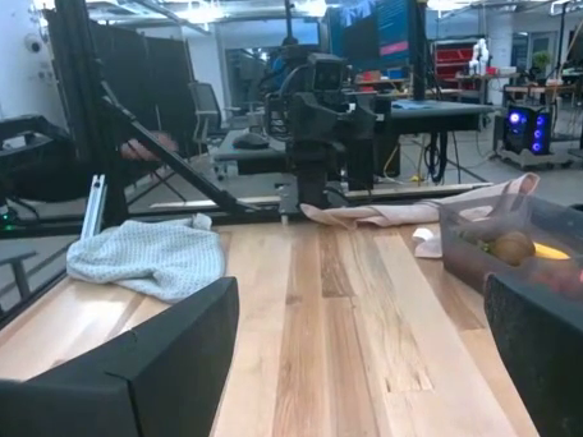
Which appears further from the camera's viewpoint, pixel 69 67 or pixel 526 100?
pixel 526 100

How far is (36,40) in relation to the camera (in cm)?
376.4

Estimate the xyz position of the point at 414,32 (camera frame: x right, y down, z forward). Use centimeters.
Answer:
(28.6, -43.0, 94.1)

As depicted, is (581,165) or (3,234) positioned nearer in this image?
(3,234)

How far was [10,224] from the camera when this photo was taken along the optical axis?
808mm

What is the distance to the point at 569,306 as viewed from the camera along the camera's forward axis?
0.079m

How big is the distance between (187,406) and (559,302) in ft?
0.250

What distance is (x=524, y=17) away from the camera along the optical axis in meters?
4.504

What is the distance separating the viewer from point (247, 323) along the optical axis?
17.85 inches

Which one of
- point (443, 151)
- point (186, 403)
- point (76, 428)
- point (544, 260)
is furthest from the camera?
point (443, 151)

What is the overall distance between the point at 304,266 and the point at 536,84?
4.870m

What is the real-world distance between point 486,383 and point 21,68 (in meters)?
4.412

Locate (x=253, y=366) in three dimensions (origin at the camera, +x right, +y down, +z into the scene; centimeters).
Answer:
(-3.4, 13.5, 38.4)

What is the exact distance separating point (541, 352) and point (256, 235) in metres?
0.637

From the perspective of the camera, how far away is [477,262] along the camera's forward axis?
0.460 m

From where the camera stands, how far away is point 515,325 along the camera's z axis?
0.285ft

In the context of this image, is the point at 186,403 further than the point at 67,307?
No

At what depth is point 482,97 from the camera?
188.88 inches

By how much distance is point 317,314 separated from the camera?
1.499 ft

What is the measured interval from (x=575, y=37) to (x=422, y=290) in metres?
4.696

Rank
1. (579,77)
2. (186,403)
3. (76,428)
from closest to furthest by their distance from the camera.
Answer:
(76,428) → (186,403) → (579,77)

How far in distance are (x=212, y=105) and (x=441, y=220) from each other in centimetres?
469.0

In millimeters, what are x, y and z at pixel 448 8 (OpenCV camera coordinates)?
(1813, -2433, 4667)
